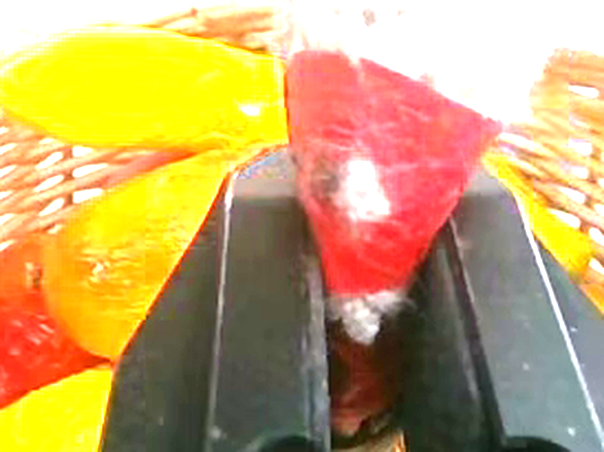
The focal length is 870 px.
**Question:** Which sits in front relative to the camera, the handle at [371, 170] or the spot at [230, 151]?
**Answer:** The handle at [371, 170]

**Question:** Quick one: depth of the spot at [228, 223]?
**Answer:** ~0.068 m

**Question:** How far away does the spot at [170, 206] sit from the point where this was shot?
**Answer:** ~0.192 m

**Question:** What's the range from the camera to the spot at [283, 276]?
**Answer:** ~0.064 m

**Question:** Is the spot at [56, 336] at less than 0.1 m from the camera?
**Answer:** Nope

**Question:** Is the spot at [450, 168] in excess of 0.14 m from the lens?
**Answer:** Nope

